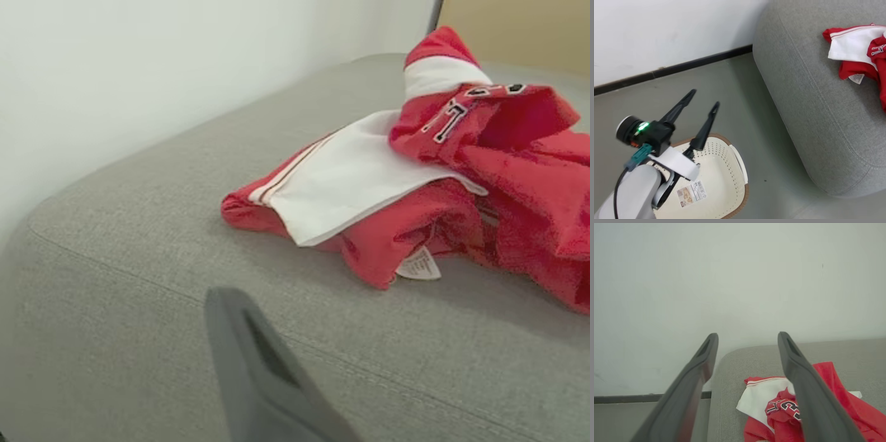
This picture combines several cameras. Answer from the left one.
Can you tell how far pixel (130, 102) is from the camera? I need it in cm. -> Approximately 67.4cm.
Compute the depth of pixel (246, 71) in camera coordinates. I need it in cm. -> Approximately 90.7cm.
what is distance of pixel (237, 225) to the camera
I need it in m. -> Approximately 0.470m.
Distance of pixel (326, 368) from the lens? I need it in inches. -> Approximately 15.8in.
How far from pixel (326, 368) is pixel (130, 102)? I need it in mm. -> Approximately 401mm.
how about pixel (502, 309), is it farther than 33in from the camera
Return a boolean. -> False
